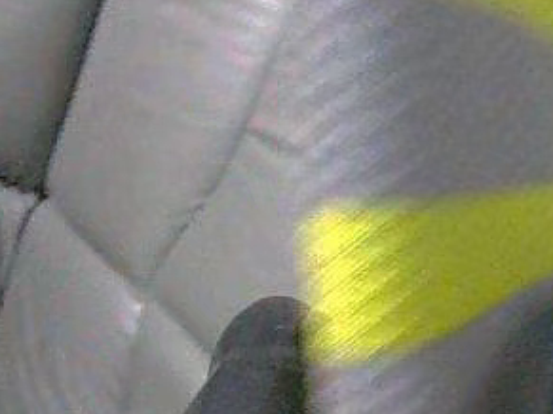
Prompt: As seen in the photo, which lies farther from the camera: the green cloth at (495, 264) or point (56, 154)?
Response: Point (56, 154).

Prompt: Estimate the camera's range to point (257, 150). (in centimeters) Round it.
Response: Roughly 59 cm.

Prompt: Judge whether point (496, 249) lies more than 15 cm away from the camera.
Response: No.

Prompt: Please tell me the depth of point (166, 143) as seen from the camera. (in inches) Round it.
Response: Roughly 27 in.

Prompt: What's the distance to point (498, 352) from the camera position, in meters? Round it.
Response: Roughly 0.07 m.

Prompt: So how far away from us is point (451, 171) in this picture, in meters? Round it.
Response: Roughly 0.06 m.

